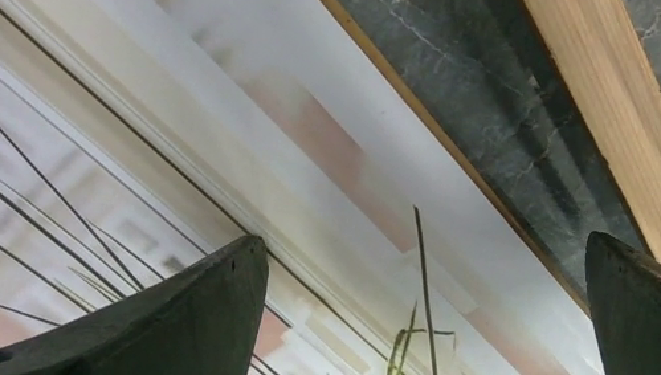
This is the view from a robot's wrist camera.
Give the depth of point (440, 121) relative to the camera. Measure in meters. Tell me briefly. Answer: In this image, the depth of point (440, 121) is roughly 0.139 meters.
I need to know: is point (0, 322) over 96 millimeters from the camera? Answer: Yep.
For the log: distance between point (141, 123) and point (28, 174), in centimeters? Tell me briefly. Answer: The actual distance between point (141, 123) and point (28, 174) is close to 3.5 centimeters.
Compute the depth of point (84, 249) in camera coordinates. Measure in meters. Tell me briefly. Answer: Point (84, 249) has a depth from the camera of 0.170 meters.
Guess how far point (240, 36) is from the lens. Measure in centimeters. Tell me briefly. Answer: Point (240, 36) is at a depth of 13.6 centimeters.
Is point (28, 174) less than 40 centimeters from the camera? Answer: Yep.
